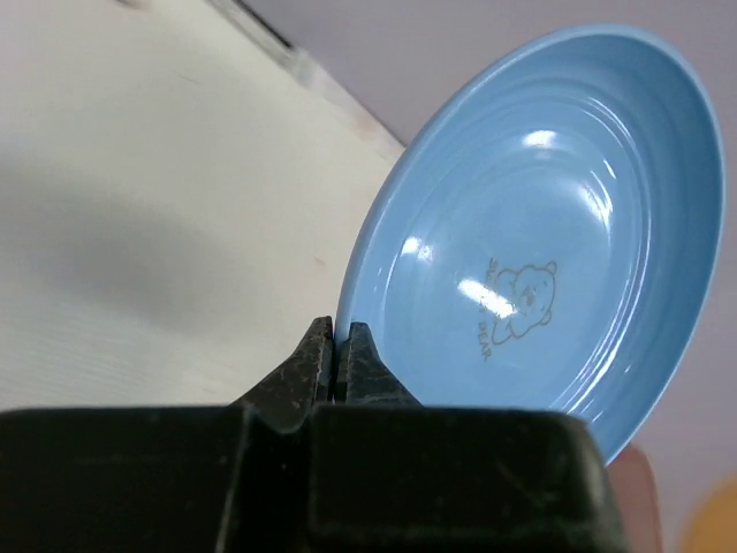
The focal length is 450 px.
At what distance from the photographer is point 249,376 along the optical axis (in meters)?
0.374

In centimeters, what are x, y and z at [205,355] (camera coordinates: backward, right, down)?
(-34.9, -11.9, 5.8)

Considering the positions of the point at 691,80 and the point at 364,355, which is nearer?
the point at 364,355

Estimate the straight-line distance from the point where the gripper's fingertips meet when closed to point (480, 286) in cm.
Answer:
6.3

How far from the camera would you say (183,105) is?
365 millimetres

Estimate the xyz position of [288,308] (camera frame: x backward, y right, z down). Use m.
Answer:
(-0.414, -0.065, 0.025)

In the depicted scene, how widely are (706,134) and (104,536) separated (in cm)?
22.8

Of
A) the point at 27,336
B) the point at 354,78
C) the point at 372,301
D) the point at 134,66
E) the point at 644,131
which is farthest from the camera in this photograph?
the point at 354,78

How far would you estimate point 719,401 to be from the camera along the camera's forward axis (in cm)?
71.6

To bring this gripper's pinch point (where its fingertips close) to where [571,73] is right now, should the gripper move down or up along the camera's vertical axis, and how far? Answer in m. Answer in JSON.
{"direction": "up", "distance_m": 0.086}

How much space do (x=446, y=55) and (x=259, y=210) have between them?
0.826 feet

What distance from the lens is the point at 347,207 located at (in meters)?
0.493

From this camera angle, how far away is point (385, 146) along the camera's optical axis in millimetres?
570

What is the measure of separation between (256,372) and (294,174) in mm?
194

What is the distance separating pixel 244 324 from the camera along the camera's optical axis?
37.9 centimetres

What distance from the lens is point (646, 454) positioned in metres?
0.752

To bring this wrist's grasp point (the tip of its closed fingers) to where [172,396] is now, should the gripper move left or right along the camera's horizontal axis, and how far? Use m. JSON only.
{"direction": "left", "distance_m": 0.131}

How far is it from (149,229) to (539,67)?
286 millimetres

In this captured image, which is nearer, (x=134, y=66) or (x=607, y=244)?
(x=607, y=244)

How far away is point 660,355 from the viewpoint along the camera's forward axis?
0.730 ft

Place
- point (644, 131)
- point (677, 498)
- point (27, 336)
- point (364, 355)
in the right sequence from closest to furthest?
point (364, 355), point (644, 131), point (27, 336), point (677, 498)

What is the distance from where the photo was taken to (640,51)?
0.147 meters

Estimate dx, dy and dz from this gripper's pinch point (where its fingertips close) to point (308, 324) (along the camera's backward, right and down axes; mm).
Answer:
(-279, -44, 24)

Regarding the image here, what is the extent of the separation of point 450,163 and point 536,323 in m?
0.093

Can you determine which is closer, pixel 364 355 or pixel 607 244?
pixel 364 355

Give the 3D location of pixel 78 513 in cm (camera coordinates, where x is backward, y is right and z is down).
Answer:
(-3.0, -1.9, 1.6)

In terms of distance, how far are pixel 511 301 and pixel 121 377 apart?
0.844 ft
